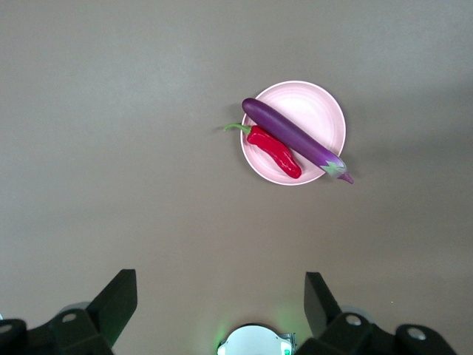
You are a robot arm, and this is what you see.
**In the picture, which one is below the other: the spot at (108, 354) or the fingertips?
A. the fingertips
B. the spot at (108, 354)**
B

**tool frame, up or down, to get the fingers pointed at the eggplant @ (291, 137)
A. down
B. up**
B

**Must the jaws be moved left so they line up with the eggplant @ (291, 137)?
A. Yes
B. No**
B

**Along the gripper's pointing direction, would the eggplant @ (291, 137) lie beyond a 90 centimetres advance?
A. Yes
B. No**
B

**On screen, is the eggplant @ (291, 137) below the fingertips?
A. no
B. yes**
A

